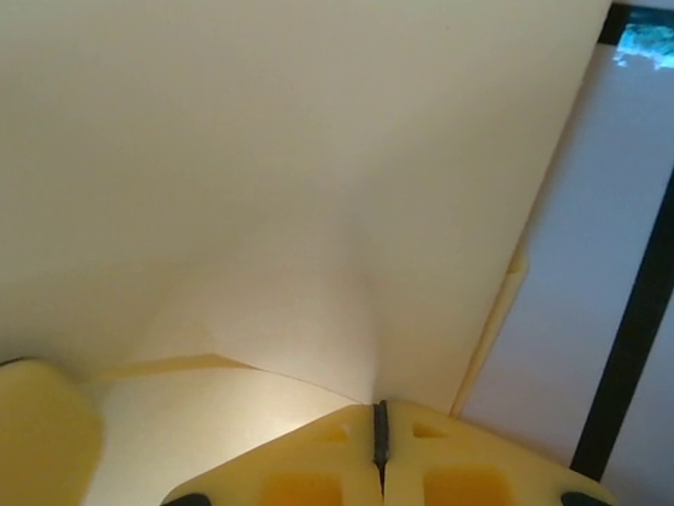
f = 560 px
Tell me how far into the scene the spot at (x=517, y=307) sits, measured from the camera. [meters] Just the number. 0.07
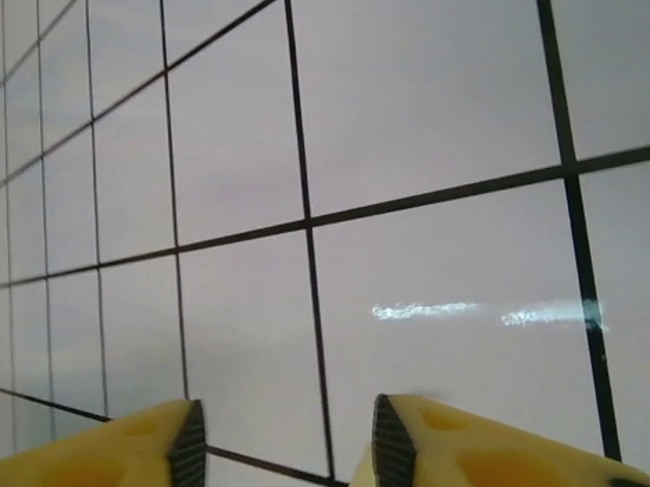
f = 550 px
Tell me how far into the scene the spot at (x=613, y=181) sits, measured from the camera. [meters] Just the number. 0.14
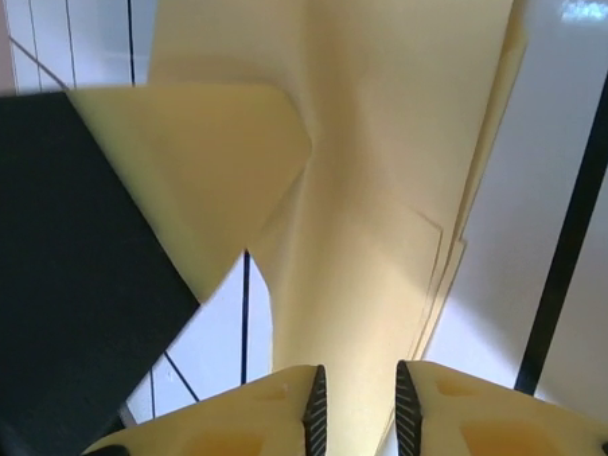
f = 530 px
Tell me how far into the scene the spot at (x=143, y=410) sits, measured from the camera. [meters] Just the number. 0.35
